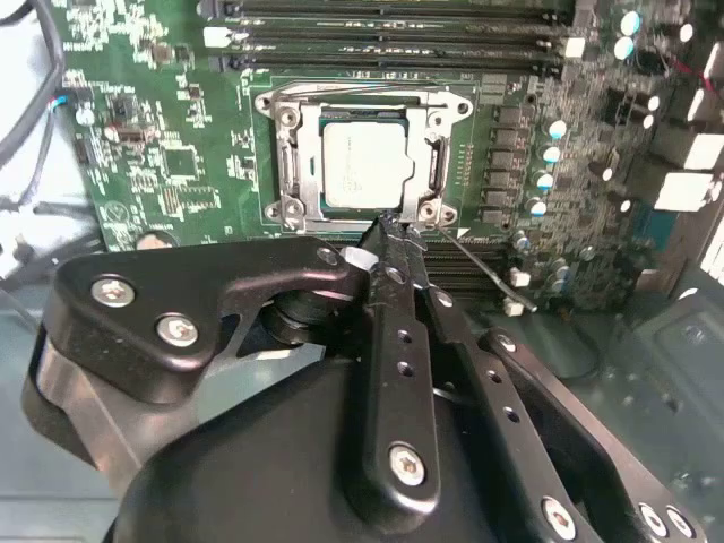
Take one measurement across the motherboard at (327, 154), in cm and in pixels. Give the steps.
Physical size ≈ 28.3 cm
Endpoints: (77, 154), (649, 154)
Size in the image = 649 − 77 = 572 px
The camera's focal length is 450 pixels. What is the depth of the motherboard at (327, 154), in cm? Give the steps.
Depth = focal length × physical size / size in the image = 450 × 28.3 / 572 = 22.3 cm
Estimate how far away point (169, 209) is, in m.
0.240
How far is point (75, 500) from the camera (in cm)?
16.5
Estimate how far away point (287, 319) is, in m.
0.107
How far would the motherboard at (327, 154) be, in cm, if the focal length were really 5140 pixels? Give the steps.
Depth = focal length × physical size / size in the image = 5140 × 28.3 / 572 = 254.3 cm
